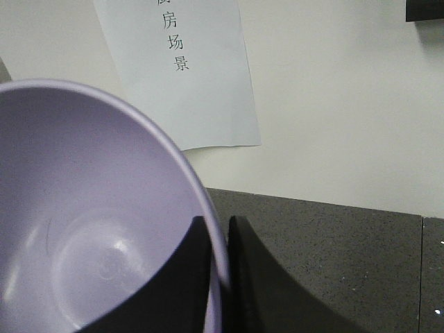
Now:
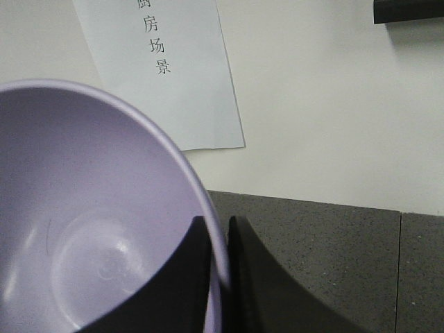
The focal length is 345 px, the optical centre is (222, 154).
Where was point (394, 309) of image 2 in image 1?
[416, 317]
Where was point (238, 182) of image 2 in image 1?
[254, 181]
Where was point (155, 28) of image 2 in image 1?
[173, 25]
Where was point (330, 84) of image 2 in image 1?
[354, 84]
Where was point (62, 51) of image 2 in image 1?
[79, 47]
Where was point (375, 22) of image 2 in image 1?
[407, 20]
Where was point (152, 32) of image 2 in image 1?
[171, 29]
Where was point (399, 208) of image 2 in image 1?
[420, 212]
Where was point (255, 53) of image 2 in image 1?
[276, 50]
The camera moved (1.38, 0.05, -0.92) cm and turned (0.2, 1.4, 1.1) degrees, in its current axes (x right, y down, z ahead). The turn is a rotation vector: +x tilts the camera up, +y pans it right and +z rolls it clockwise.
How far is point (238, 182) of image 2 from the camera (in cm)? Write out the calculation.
Same point in image 1: (254, 181)
Lens distortion: small
With the camera's turn undone = (254, 181) rotated by (-0.2, -1.4, -1.1) degrees = (246, 182)
Shift in x = 246 - 238 = 8 px, too small to triangulate
Estimated depth ≈ 67.0 cm
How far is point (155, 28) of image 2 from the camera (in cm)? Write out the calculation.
Same point in image 1: (173, 25)
Lens distortion: small
With the camera's turn undone = (173, 25) rotated by (-0.2, -1.4, -1.1) degrees = (162, 27)
Shift in x = 162 - 155 = 7 px, too small to triangulate
Estimated depth ≈ 54.6 cm
